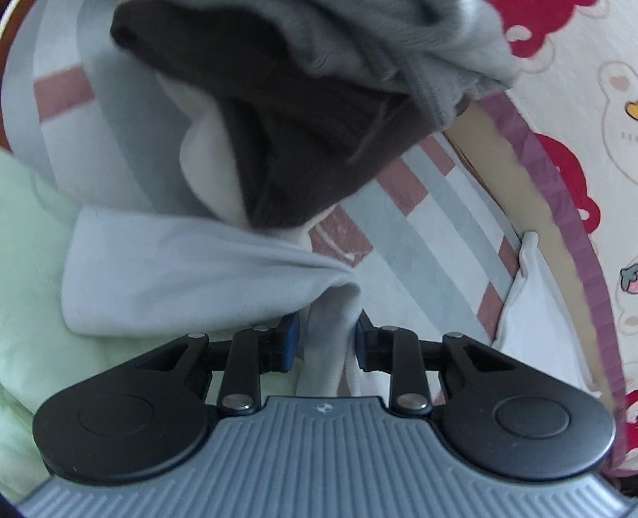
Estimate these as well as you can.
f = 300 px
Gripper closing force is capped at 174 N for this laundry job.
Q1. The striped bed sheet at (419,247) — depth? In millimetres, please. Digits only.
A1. 281

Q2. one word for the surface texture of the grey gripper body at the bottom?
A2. ribbed

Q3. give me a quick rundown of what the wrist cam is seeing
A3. A black and grey gripper is over a pile of soft fabrics, with a pale grey-white cloth between its jaws. Dark brown and grey knit items are piled above it, with pale green fabric on the left. Underneath is a grey, white and reddish-brown checked fabric, and a white fabric with red shapes and cartoon bears is on the right.

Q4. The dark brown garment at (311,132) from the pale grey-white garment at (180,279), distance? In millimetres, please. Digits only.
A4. 88

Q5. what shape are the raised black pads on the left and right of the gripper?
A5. round, like discs

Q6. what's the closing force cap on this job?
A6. 174 N

